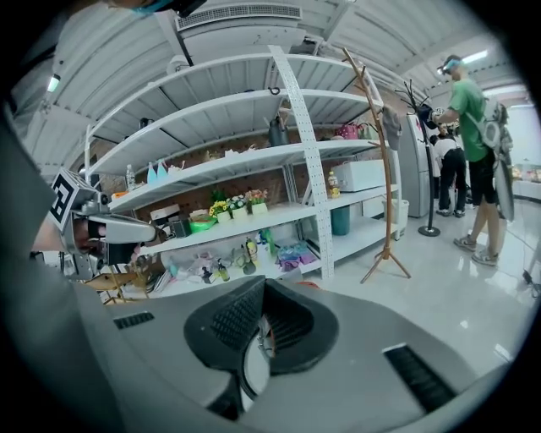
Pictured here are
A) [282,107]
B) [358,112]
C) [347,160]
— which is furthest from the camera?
[347,160]

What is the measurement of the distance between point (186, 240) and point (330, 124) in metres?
1.915

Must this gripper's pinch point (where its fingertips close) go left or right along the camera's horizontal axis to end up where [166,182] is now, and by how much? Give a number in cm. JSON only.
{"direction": "left", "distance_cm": 63.8}

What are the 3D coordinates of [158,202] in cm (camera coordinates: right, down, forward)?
(-130.9, -17.2, 125.9)

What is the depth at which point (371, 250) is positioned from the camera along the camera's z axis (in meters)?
1.080

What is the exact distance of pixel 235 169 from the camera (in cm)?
106.1

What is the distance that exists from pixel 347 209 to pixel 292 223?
2.059 ft

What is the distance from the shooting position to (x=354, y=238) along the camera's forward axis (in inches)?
43.15

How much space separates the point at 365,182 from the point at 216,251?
1695 millimetres

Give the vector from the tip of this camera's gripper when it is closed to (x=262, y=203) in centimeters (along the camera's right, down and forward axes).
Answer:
(-3.7, -16.2, 92.2)

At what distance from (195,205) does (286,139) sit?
46.40 inches

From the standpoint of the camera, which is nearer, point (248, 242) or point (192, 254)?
point (248, 242)

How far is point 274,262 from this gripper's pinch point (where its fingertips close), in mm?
1010

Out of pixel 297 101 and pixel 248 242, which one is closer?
pixel 297 101

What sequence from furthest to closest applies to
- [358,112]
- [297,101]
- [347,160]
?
1. [347,160]
2. [358,112]
3. [297,101]

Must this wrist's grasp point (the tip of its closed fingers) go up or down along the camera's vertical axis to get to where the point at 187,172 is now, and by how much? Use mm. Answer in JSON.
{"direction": "up", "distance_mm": 321}

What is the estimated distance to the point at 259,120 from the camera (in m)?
0.999

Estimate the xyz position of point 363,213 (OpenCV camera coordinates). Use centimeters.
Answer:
(135.7, -4.8, 156.8)

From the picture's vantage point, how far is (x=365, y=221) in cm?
136.1

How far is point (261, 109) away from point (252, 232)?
116.2cm

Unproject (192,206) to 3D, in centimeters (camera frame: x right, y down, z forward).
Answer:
(-86.4, -11.6, 134.3)

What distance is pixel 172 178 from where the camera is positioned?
0.676 metres

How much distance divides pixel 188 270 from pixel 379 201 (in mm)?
2665

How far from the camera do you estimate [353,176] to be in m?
0.914

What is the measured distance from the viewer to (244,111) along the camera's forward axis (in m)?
0.796

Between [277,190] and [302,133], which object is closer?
[302,133]

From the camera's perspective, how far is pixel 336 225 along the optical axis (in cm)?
116.8
